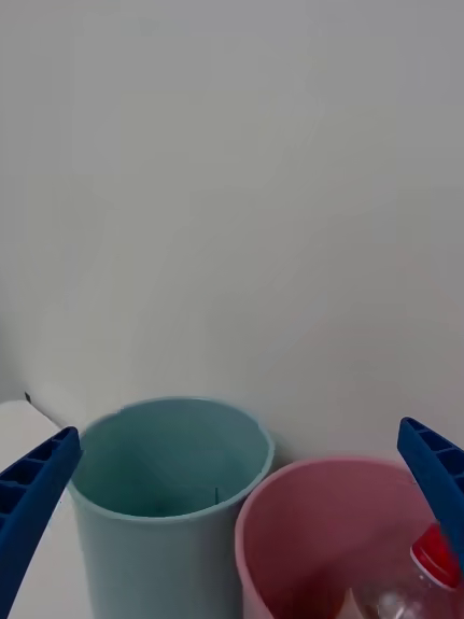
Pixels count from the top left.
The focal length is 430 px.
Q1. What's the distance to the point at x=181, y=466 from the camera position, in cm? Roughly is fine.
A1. Roughly 42 centimeters

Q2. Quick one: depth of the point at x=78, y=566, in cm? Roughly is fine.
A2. Roughly 48 centimeters

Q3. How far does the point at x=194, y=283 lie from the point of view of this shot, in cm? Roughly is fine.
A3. Roughly 43 centimeters

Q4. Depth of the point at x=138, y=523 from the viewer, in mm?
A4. Roughly 267 millimeters

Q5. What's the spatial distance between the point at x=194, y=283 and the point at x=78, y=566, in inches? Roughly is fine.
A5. Roughly 14 inches

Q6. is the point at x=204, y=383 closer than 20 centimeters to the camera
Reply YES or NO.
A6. NO

